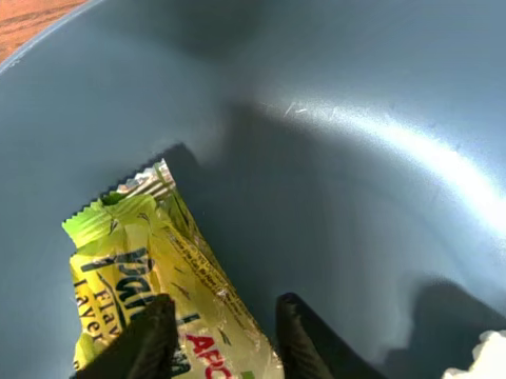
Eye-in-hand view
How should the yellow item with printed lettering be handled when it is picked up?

It should be pinched gently but securely, as it is thin, flexible and may slip.

Determine whether the gripper is lined up with the plate at (358,158) to a tolerance of 1.4 inches. Answer in JSON.

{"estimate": false}

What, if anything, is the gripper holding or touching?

The dark fingers are over or beside the printed yellow item, but the view does not show clearly whether they are touching it.

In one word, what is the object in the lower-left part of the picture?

Wrapper

Work out how much the end effector should move sideways and vertically to point at the yellow-green wrapper at (163,275). Use inches. Answer in JSON. Count left and down as positive.

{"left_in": 0.6, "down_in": -0.5}

